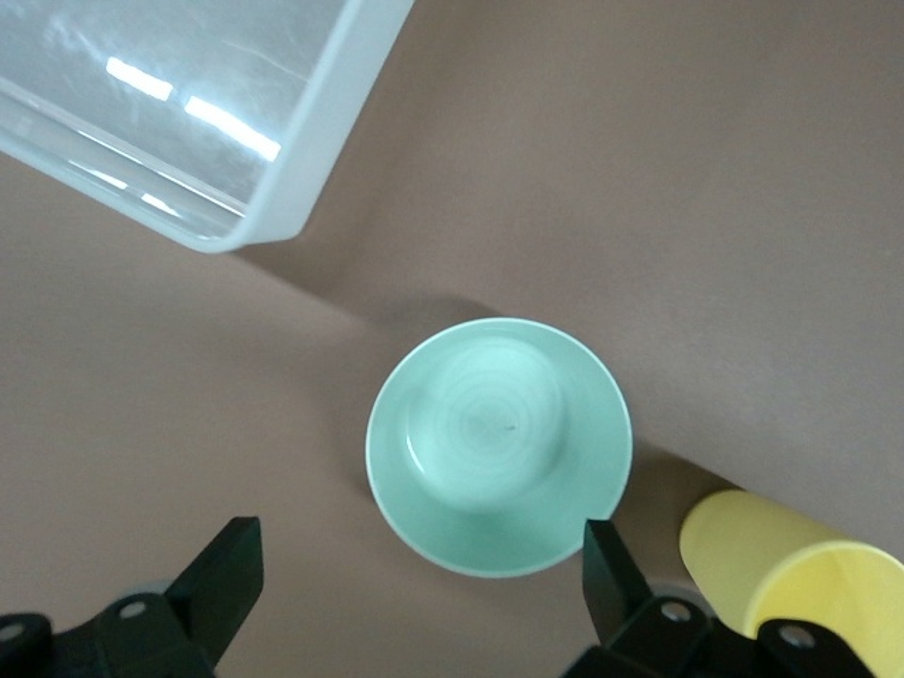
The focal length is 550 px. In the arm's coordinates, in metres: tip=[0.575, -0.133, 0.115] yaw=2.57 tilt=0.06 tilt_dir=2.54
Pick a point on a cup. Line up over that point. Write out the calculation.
Cup: at (764, 564)
Going straight down, the gripper lands at: (423, 444)
Offset right in the picture ≈ 0.144 m
Offset up in the picture ≈ -0.038 m
Picture right, in the arm's axes = (cos(yaw), sin(yaw)) = (cos(2.57), sin(2.57)) = (-0.841, 0.541)
Picture up, in the arm's axes = (-sin(yaw), cos(yaw)) = (-0.541, -0.841)
Move = offset right × picture right + offset up × picture up = 0.144 × (-0.841, 0.541) + (-0.038) × (-0.541, -0.841) = (-0.101, 0.110) m
New position = tip + move = (0.575, -0.133) + (-0.101, 0.110) = (0.474, -0.023) m
Length of the move = √((-0.101)² + 0.110²) = 0.149 m
Lined up to begin with (within 0.02 m)? 0.149 ≥ 0.02, so no
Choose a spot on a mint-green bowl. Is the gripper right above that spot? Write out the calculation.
Mint-green bowl: at (500, 424)
Going straight down, the gripper lands at: (423, 444)
Offset right in the picture ≈ 0.040 m
Offset up in the picture ≈ 0.009 m
Picture right, in the arm's axes = (cos(yaw), sin(yaw)) = (cos(2.57), sin(2.57)) = (-0.841, 0.541)
Picture up, in the arm's axes = (-sin(yaw), cos(yaw)) = (-0.541, -0.841)
Move = offset right × picture right + offset up × picture up = 0.040 × (-0.841, 0.541) + 0.009 × (-0.541, -0.841) = (-0.039, 0.014) m
New position = tip + move = (0.575, -0.133) + (-0.039, 0.014) = (0.536, -0.119) m
Length of the move = √((-0.039)² + 0.014²) = 0.041 m
Lined up (within 0.02 m)? 0.041 ≥ 0.02, so no
